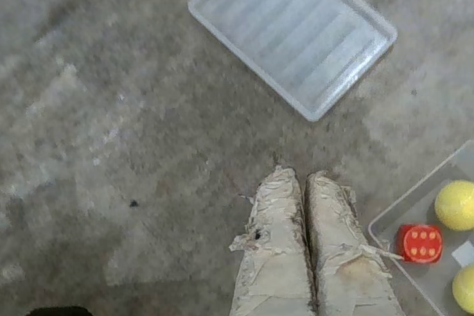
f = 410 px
Please work out how wide the red die at [417, 237] is. Give it in cm. Just the number.
5.4

distance from camera to the red die at [417, 237], in cm? Just the number.
51.0

Give me the range from the camera to the tennis ball at [462, 202]. Give it in cm. Just the number.
50.1

